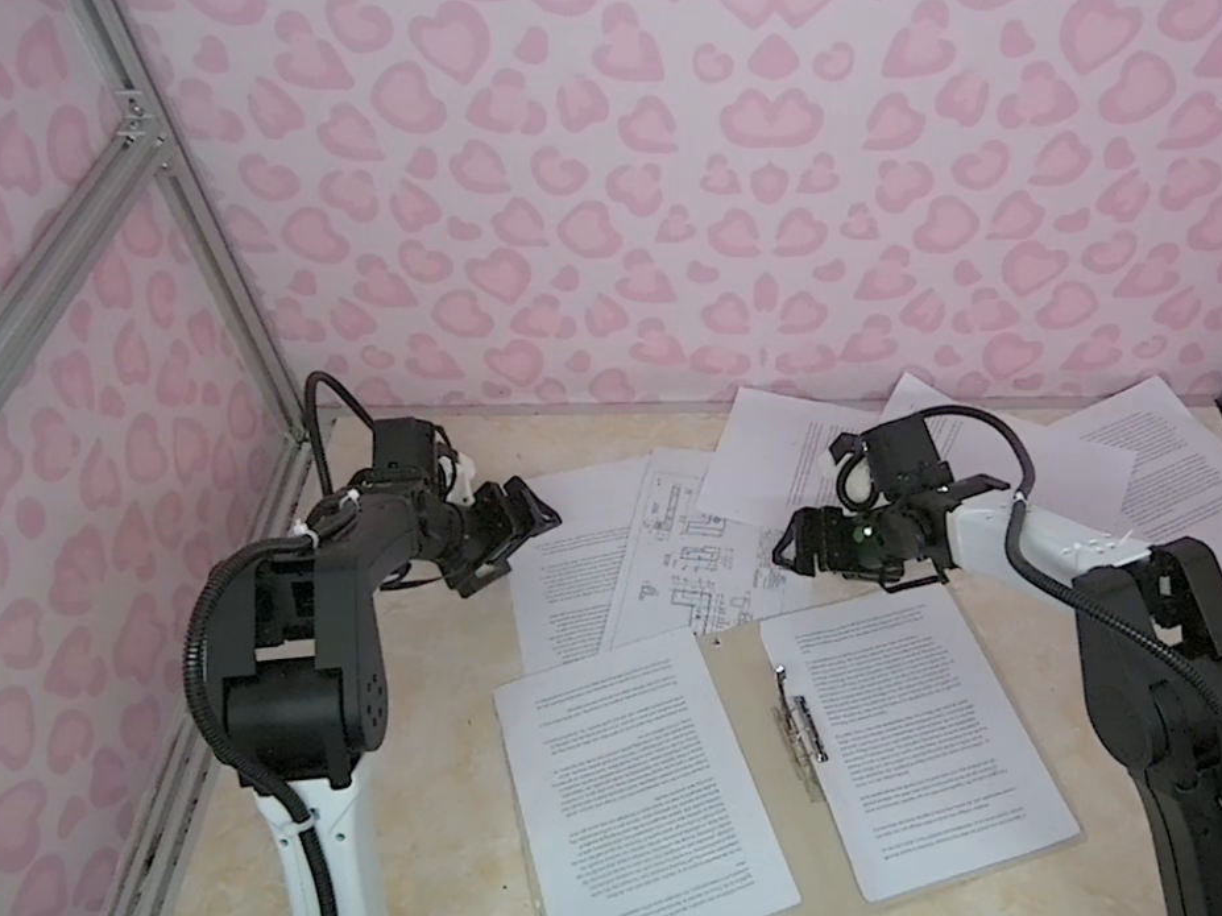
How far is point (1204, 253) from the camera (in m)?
1.104
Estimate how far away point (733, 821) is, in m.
0.899
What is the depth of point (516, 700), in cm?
98.3
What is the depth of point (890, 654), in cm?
100.8
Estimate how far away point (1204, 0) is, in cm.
90.0
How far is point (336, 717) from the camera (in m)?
0.588
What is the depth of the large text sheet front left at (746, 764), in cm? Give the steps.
Actual size: about 28.6 cm
Opposite edges: (690, 629), (803, 900)
Size in the image = sqrt((803 - 690)^2 + (900 - 629)^2) = 294 px
Focal length: about 990 px
Distance = focal length * actual size / size in the image = 990 * 28.6 / 294 = 96.3 cm
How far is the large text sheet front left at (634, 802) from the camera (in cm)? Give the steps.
Actual size: about 20.0 cm
Opposite edges: (532, 840), (737, 764)
Size in the image = sqrt((737 - 532)^2 + (840 - 764)^2) = 219 px
Distance = focal length * actual size / size in the image = 990 * 20.0 / 219 = 90.4 cm
